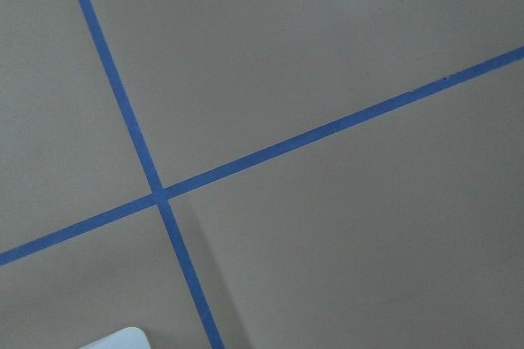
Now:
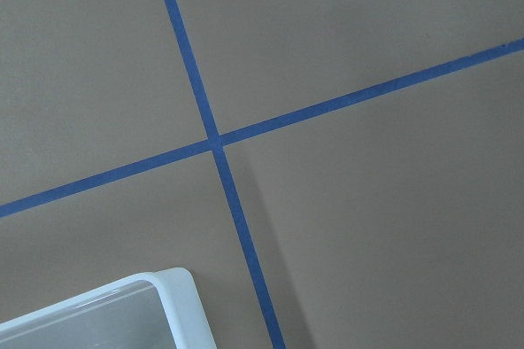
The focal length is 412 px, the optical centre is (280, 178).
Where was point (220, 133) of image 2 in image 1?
[165, 186]
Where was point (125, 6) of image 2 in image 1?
[59, 62]
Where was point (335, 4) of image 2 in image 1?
[273, 47]
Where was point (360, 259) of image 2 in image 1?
[314, 304]
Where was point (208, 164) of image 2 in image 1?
[154, 219]
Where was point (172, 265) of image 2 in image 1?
[123, 325]
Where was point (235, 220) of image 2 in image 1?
[185, 274]
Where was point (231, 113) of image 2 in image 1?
[174, 165]
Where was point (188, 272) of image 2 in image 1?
[141, 331]
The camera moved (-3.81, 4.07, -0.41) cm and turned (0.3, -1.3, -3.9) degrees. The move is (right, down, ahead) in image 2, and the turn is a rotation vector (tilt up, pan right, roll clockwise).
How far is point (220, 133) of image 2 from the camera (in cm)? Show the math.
Match in image 1: (165, 186)
Lens distortion: small
Corrected for the turn = (165, 186) rotated by (-0.3, 1.3, 3.9) degrees = (175, 181)
Parallax in y = 181 − 133 = 48 px
Pixels from centre = 181 − 178 = 3 px
Depth = (focal length × move down − pixels from centre × move ahead) ÷ parallax = (412 × 4.07 − 3 × (-0.41)) ÷ 48 = (1676.84 − (-1.23)) ÷ 48 = 1678.07 ÷ 48 = 35.0 cm
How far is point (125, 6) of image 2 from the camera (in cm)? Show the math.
Match in image 1: (59, 62)
Lens distortion: small
Corrected for the turn = (59, 62) rotated by (-0.3, 1.3, 3.9) degrees = (79, 51)
Parallax in x = 79 − 125 = -46 px
Pixels from centre = 79 − 280 = -201 px
Depth = (focal length × move right − pixels from centre × move ahead) ÷ parallax = (412 × (-3.81) − (-201) × (-0.41)) ÷ (-46) = (-1569.72 − 82.41) ÷ (-46) = -1652.13 ÷ (-46) = 35.9 cm
